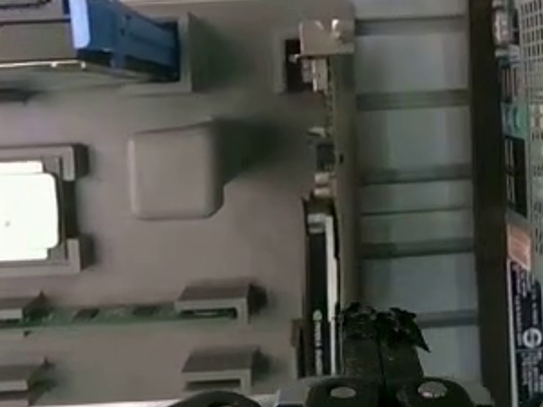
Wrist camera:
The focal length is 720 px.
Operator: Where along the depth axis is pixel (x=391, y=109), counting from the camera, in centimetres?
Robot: 37.3 cm.
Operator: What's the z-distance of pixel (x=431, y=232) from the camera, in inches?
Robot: 15.0 in.
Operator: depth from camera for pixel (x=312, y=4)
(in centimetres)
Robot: 36.3 cm.
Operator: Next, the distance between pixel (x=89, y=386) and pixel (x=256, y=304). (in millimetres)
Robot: 97 mm.
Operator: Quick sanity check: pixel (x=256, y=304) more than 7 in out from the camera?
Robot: Yep.
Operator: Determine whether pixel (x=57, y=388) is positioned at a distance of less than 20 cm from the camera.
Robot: Nope.
